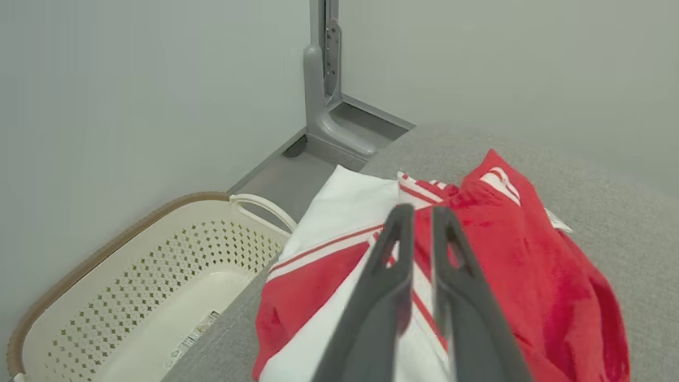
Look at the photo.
Input: Is distance camera to pixel (537, 39) smaller than 360 mm?
Output: No
Input: I need to know: is pixel (417, 88) over 400 mm from the camera?
Output: Yes
Input: How far back from the lens is pixel (64, 269), in millimetres?
Output: 496 mm.
Input: what is distance of pixel (222, 177) to the camera
Answer in millimetres.
Output: Approximately 676 mm.
Input: Of pixel (163, 123) and pixel (584, 282), which has the smaller depth?
Output: Pixel (584, 282) is closer to the camera.
Input: Pixel (574, 223) is how far from the camera, in millimetres?
Output: The depth is 302 mm.
